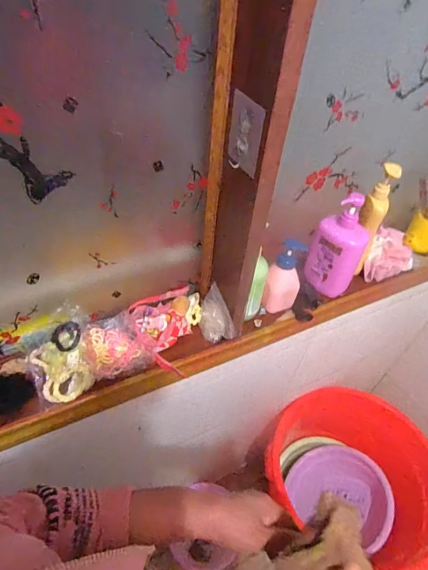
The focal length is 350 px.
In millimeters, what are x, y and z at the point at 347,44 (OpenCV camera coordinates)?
(191, -345, 509)

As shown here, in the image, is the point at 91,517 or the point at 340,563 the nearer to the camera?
the point at 340,563

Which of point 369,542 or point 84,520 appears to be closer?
point 84,520

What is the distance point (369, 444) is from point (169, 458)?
2.153 feet

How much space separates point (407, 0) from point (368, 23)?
67 millimetres

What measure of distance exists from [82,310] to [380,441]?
1034mm

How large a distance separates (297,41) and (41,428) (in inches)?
25.64

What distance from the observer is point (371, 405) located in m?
1.170

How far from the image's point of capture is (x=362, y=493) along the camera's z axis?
3.825ft

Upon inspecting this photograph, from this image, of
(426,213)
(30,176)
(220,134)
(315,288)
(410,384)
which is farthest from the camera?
(410,384)

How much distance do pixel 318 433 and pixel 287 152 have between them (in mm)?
1060

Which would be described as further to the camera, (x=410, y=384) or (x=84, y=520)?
(x=410, y=384)

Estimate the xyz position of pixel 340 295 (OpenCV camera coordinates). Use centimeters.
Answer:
(28.0, 2.3, 78.6)

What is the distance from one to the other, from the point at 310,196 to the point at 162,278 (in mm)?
326

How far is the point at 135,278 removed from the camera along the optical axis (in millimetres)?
661

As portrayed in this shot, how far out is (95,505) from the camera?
0.395 m

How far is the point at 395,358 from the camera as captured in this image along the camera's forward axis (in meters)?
1.375

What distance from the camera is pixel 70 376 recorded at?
575 millimetres

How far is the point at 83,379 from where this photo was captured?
1.842 feet

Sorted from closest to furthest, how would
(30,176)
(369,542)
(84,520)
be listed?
(84,520)
(30,176)
(369,542)

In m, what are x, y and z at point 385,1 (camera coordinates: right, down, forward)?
(0.239, -0.394, 0.495)

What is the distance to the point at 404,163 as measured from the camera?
74.3 cm

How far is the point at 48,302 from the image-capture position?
595mm
